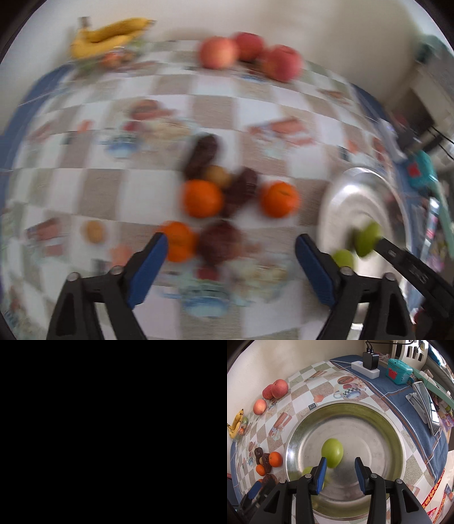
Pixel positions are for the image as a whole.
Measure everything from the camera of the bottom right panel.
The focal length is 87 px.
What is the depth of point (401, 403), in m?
0.19
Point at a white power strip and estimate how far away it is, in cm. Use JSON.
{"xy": [365, 369], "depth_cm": 22.7}
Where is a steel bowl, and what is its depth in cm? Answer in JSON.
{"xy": [387, 430], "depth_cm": 15.2}
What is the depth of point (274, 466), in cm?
15.5
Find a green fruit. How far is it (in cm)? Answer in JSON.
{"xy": [332, 452], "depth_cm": 13.5}
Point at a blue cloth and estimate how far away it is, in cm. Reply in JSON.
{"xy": [397, 389], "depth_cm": 21.1}
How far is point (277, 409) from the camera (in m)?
0.24
